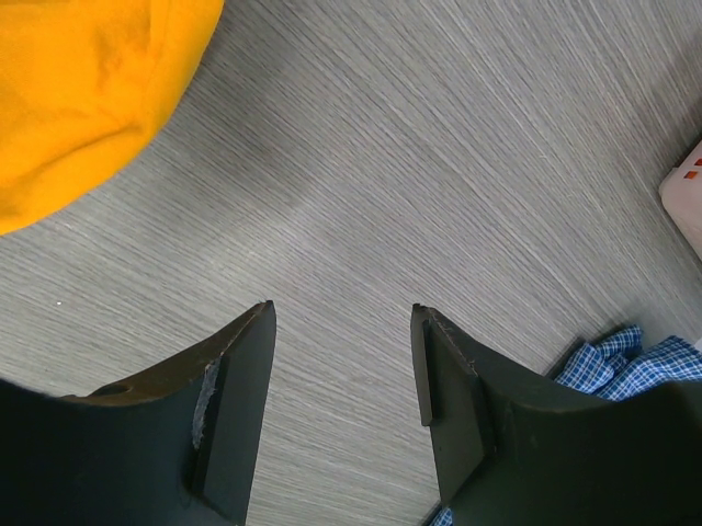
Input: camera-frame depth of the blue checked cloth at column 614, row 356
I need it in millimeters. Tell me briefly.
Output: It's roughly 341 mm from the lens.
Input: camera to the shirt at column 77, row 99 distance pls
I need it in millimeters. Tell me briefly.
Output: It's about 146 mm away.
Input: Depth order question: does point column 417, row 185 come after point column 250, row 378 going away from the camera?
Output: Yes.
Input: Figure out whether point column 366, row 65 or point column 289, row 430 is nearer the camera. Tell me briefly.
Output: The closer one is point column 366, row 65.
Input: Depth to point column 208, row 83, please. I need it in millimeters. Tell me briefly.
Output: 189 mm, roughly.
